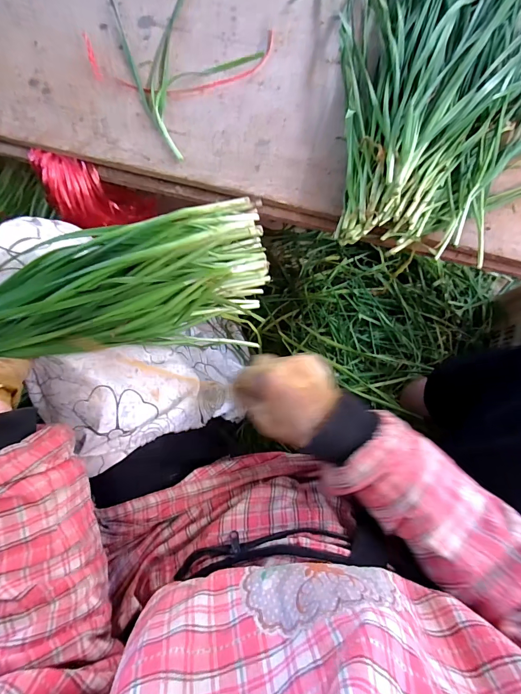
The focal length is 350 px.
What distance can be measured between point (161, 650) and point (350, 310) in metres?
0.597

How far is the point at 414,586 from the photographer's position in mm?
259

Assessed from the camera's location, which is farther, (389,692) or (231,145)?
(231,145)

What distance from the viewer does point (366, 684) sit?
15.0 cm

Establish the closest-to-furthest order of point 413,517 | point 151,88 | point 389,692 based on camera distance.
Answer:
point 389,692, point 413,517, point 151,88

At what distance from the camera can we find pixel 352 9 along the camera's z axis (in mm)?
442

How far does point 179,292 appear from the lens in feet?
1.022

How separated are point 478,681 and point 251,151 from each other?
0.501 metres

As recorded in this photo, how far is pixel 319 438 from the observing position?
29.1 cm

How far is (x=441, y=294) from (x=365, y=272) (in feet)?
0.476

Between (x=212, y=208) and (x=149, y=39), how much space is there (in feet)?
1.107

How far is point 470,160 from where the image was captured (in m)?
0.384

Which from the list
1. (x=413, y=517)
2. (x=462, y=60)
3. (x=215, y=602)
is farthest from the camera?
(x=462, y=60)

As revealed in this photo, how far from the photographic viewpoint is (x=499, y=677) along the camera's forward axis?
0.194m

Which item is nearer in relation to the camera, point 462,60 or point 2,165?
point 462,60

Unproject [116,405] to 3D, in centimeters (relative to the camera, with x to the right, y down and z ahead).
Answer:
(-13.8, 5.6, 33.5)

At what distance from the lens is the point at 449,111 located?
1.151 feet

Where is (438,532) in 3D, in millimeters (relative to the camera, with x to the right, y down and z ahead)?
(137, 143, 269)

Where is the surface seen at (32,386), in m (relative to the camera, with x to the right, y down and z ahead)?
(-0.223, 0.039, 0.339)

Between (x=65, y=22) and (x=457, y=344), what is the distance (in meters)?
0.782

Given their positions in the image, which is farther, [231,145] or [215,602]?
[231,145]

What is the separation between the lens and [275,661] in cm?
19.3

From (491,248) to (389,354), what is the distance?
284 millimetres
